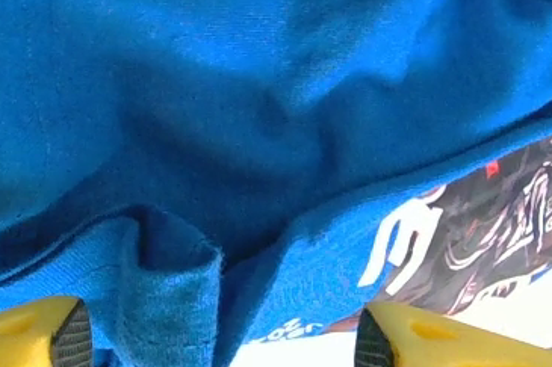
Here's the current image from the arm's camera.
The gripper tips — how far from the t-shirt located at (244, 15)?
6.0 centimetres

